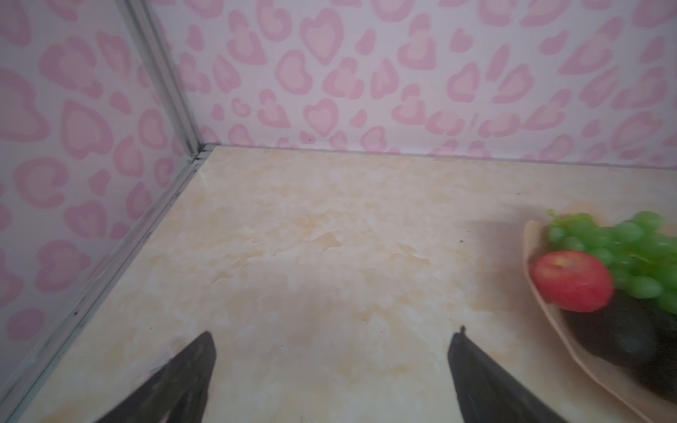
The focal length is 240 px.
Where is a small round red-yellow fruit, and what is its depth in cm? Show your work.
Pixel: (572, 279)
Opposite edges: (566, 309), (578, 251)
Size in pixels = sqrt((578 - 566)**2 + (309 - 251)**2) = 59 px
Actual size ~ 5.5 cm
Depth = focal length * actual size / size in pixels = 240 * 5.5 / 59 = 22.4 cm
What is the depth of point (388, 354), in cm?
24.9
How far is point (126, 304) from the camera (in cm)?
28.3
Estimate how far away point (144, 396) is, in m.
0.064
